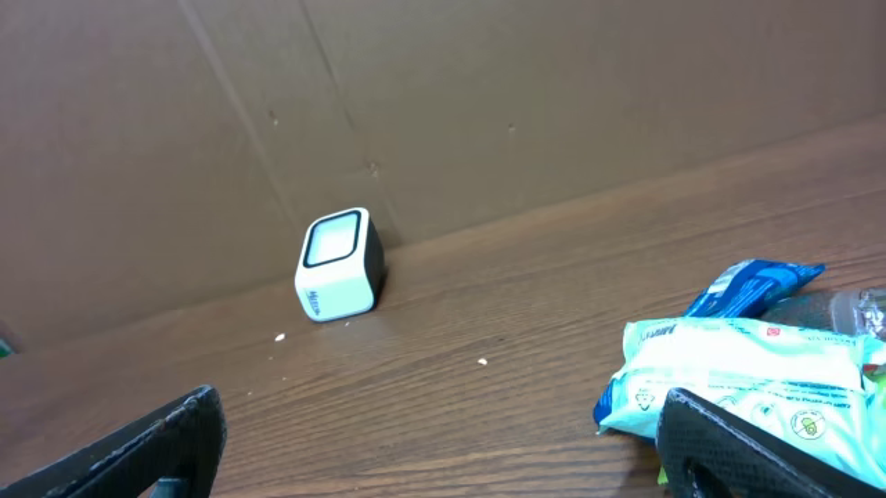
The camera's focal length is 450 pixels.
From the tips of the fingers, how far forward along the approach axis is the blue packet @ (757, 281)?
[A] 54 mm [B] 127 mm [C] 195 mm [D] 82 mm
C

Work out how far left or right the blue packet @ (757, 281) is from the claw.
[A] 215 mm to the right [B] 215 mm to the left
A

